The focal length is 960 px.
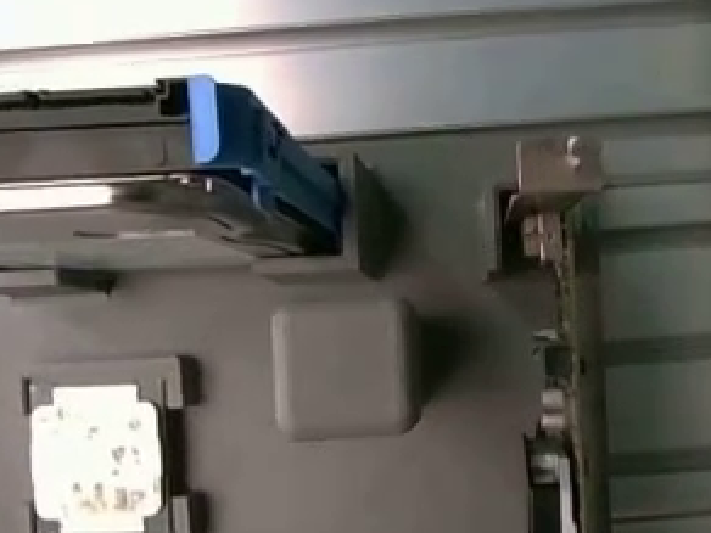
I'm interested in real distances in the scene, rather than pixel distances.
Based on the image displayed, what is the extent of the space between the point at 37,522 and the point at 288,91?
171mm

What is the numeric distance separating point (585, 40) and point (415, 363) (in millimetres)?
182

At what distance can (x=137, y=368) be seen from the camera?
13.26 inches

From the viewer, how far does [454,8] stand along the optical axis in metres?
0.347

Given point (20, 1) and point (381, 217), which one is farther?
point (20, 1)

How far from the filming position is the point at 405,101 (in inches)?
13.66

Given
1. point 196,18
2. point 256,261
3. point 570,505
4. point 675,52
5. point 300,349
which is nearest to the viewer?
point 300,349

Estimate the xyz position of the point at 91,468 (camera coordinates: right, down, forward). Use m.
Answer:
(-0.087, 0.068, 0.332)

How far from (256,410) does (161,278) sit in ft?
0.183

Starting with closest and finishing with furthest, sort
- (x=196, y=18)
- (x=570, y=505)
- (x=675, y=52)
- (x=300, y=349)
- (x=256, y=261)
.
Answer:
1. (x=300, y=349)
2. (x=570, y=505)
3. (x=256, y=261)
4. (x=675, y=52)
5. (x=196, y=18)

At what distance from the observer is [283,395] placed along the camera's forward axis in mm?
199

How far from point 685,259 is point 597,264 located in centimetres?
3.1

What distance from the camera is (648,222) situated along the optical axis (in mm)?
330

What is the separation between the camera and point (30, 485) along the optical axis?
348 millimetres

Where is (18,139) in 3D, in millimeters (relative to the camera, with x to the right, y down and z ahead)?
(-64, -24, 201)

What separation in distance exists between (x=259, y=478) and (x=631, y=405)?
13.3cm

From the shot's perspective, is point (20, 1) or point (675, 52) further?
point (20, 1)

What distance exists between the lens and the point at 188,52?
0.363 metres

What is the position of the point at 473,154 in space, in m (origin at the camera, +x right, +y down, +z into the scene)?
(0.042, -0.039, 0.341)

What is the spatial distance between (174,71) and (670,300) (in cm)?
19.4

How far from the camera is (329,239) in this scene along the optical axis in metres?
0.304

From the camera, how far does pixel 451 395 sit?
0.333 m

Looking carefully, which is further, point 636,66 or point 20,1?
point 20,1
